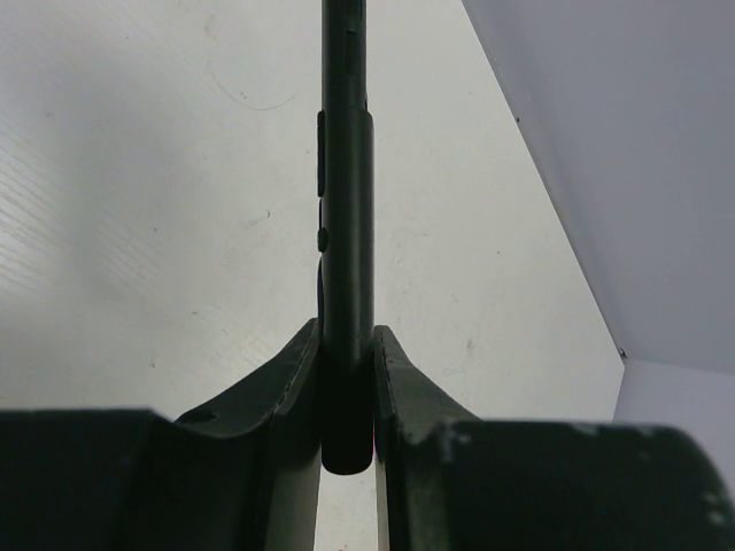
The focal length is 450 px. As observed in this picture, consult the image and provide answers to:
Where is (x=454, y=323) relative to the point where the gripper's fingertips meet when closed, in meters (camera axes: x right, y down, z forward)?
(0.097, 0.027, 0.317)

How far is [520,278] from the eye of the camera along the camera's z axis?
22.54 inches

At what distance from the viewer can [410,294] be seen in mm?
410

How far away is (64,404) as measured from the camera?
0.22 metres

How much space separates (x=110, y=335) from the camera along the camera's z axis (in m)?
0.23

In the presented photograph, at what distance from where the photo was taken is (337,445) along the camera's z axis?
0.11 meters

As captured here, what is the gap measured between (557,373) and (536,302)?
0.15 m

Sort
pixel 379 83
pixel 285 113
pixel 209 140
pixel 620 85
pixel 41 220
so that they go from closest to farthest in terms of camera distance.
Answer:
1. pixel 41 220
2. pixel 209 140
3. pixel 285 113
4. pixel 379 83
5. pixel 620 85

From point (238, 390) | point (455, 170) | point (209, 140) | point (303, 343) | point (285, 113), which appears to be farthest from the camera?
point (455, 170)

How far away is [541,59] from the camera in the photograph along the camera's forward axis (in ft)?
1.66

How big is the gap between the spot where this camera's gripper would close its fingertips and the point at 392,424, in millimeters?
79

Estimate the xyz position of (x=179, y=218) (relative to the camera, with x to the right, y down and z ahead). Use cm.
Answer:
(-10.5, -3.5, 25.4)

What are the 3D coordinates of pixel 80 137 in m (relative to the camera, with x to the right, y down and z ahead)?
(-0.138, -0.070, 0.216)

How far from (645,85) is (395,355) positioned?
518mm

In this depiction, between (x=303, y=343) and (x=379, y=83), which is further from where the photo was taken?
(x=379, y=83)

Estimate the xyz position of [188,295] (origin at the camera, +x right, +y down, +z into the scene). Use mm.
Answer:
(-102, 9, 261)

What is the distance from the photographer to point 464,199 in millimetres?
465

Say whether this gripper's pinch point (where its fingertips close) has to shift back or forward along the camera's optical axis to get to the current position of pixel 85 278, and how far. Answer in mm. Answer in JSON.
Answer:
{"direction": "forward", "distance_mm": 72}

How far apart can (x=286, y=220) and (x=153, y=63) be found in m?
0.12

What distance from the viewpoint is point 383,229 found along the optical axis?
37.8cm

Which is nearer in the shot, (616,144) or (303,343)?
(303,343)

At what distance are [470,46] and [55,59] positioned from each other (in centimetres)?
37.9

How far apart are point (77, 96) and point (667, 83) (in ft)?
1.73

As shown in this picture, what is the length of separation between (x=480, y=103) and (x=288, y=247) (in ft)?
0.96

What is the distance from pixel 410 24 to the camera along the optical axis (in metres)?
0.39

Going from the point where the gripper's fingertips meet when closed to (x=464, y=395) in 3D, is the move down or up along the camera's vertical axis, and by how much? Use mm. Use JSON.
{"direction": "down", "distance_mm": 108}

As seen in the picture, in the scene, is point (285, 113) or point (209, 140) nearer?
point (209, 140)
